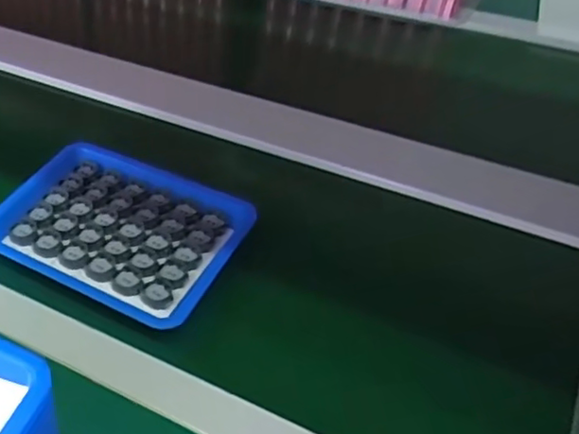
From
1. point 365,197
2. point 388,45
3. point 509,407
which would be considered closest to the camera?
point 509,407

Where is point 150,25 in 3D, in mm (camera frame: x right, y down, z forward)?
(-250, -346, 1150)

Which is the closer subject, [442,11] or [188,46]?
[442,11]

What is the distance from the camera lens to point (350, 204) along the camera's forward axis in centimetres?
97.8

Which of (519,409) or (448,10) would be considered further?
(448,10)

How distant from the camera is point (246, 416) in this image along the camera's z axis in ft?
1.580

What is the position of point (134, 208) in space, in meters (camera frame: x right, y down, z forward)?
(-0.150, -0.009, 0.617)

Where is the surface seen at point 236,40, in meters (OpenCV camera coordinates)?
(-0.094, -0.300, 1.119)

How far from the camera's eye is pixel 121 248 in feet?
1.890

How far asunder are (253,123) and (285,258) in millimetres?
235

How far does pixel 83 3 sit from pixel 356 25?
511mm

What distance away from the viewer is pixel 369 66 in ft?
3.562

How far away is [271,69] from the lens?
114.0 centimetres

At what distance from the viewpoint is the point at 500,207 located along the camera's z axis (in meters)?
0.817

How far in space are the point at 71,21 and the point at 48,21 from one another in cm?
7.1

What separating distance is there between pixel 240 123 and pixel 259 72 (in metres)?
0.094

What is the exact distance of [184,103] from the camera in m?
1.205

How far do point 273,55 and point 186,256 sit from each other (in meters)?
0.624

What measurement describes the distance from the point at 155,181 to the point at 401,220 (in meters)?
0.377

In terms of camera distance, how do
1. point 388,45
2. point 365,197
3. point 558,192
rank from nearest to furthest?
point 558,192
point 365,197
point 388,45

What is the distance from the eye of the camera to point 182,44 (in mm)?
1155

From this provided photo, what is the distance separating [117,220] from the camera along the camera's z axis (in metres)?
0.601

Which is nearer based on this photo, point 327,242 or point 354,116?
point 327,242
